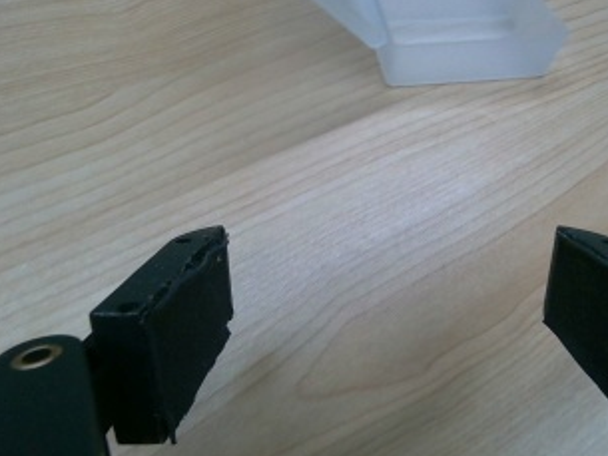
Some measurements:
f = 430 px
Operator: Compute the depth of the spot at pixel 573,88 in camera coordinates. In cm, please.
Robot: Its depth is about 16.8 cm.
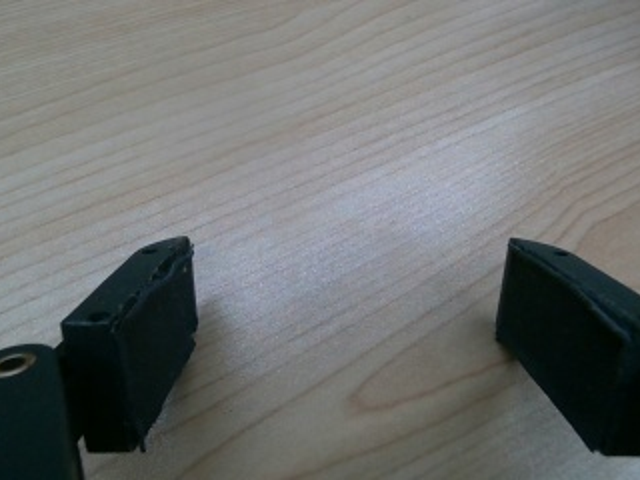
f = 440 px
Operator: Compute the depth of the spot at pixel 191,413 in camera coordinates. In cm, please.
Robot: Its depth is about 9.5 cm.
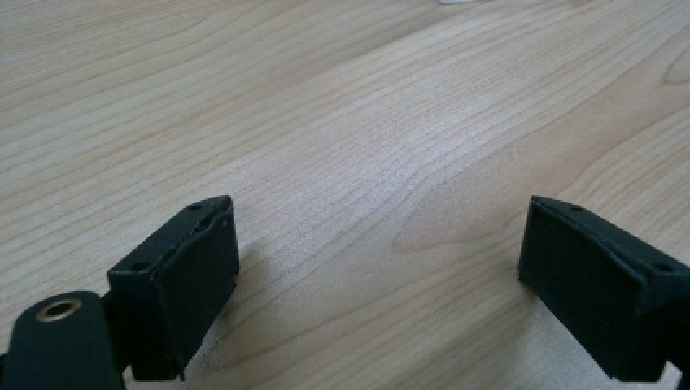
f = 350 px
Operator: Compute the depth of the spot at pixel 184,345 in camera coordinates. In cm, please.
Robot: Its depth is about 6.7 cm.
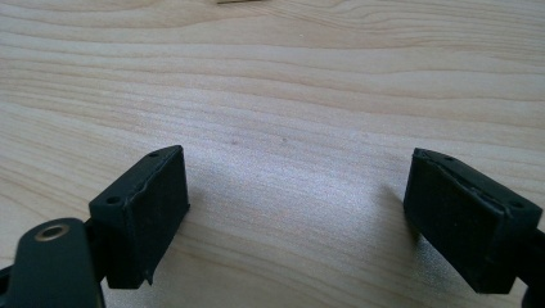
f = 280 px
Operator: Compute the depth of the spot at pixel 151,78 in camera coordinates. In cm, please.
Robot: Its depth is about 12.8 cm.
